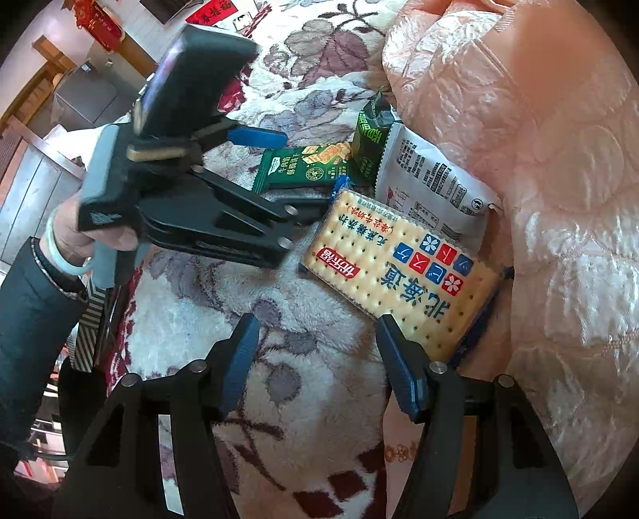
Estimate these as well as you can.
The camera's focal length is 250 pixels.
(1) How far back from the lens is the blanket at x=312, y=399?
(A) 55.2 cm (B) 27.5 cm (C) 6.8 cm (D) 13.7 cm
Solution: (D)
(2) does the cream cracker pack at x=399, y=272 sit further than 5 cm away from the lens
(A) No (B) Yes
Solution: (B)
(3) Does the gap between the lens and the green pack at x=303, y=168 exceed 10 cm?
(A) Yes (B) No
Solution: (A)
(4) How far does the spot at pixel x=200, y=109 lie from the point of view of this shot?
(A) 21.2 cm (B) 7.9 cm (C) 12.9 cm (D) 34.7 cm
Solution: (B)
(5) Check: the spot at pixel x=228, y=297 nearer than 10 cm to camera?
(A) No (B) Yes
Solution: (A)
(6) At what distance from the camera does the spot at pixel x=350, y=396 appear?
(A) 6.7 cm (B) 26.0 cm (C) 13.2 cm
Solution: (C)
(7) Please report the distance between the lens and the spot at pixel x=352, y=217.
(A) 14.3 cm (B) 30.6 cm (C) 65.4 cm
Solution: (A)
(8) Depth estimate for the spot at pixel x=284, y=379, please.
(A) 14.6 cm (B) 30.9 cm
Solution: (A)
